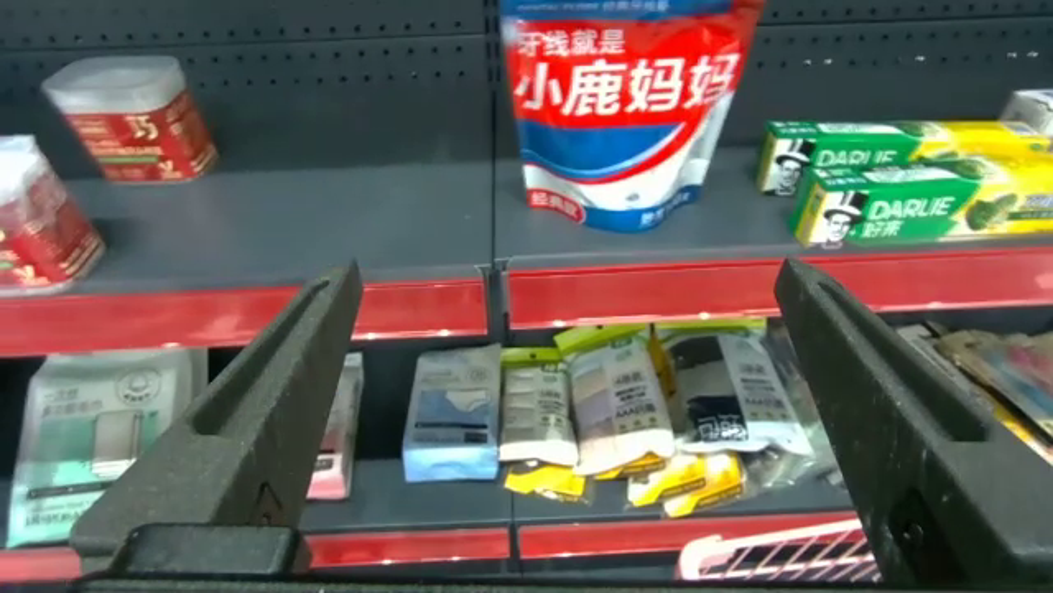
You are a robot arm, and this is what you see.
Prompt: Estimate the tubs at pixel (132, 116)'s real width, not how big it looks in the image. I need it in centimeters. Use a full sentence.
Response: The width of the tubs at pixel (132, 116) is 8.9 centimeters.

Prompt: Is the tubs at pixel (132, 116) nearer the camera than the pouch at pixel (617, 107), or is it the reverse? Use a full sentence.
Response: Of the two, the tubs at pixel (132, 116) and the pouch at pixel (617, 107), the one nearest the camera is the pouch.

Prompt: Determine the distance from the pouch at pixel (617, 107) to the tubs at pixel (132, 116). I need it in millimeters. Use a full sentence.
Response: The segment joining the pouch at pixel (617, 107) and the tubs at pixel (132, 116) has a length of 363 millimeters.

